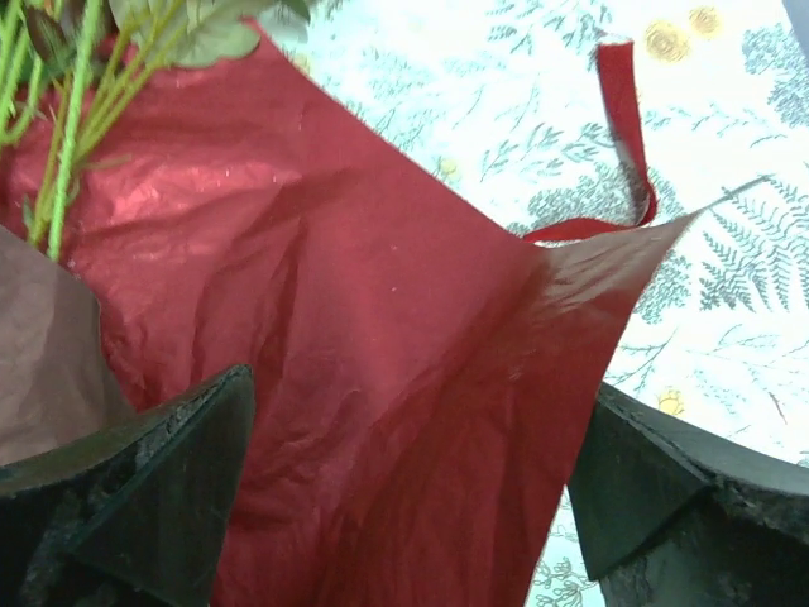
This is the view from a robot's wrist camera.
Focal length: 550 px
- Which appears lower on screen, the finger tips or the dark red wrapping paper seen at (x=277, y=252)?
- the finger tips
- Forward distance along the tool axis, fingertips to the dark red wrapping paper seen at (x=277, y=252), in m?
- about 0.135 metres
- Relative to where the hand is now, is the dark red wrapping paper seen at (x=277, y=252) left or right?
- left
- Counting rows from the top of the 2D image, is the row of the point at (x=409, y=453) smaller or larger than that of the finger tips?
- larger
